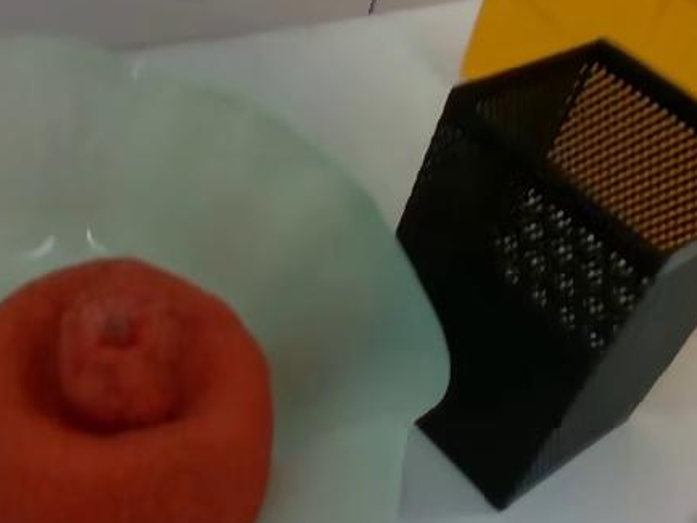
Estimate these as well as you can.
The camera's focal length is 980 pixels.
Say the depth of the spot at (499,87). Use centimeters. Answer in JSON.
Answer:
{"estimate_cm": 28}
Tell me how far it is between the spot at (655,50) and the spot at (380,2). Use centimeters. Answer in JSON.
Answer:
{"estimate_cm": 17}
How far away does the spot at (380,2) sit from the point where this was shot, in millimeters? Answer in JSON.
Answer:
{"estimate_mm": 510}
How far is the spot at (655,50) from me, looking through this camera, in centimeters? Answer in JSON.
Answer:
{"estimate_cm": 38}
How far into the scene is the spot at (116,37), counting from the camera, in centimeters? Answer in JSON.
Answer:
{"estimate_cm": 42}
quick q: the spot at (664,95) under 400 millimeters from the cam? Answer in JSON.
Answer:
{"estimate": true}
